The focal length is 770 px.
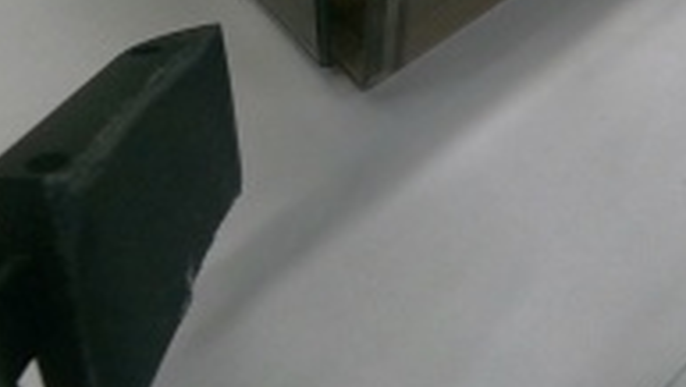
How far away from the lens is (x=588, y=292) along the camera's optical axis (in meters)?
0.12

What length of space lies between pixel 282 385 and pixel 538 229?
48 mm

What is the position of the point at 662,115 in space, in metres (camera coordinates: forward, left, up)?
(0.137, -0.060, 0.014)

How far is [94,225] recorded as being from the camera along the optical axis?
0.07 meters

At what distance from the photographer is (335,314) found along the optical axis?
0.405 feet

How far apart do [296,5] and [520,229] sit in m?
0.05

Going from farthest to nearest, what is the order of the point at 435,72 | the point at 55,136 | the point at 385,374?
the point at 435,72
the point at 385,374
the point at 55,136

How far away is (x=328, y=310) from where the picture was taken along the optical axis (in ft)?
0.41

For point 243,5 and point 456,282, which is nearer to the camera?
point 456,282

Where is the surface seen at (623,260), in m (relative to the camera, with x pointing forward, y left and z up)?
(0.126, -0.048, -0.012)

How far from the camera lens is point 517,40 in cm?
14.4

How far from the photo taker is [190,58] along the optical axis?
0.298 feet

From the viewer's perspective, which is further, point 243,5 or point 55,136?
point 243,5

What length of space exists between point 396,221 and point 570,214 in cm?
3.0

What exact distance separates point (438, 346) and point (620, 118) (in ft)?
0.18

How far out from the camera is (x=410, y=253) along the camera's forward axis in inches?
5.01

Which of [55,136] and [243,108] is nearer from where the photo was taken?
[55,136]

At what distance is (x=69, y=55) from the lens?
14.2 cm

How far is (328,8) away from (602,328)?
68 millimetres

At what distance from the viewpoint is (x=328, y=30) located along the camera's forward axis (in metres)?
0.13

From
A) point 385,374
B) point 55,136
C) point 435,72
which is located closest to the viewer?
point 55,136

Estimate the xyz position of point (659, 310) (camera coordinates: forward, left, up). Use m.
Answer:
(0.123, -0.052, -0.020)

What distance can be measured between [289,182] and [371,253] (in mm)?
19
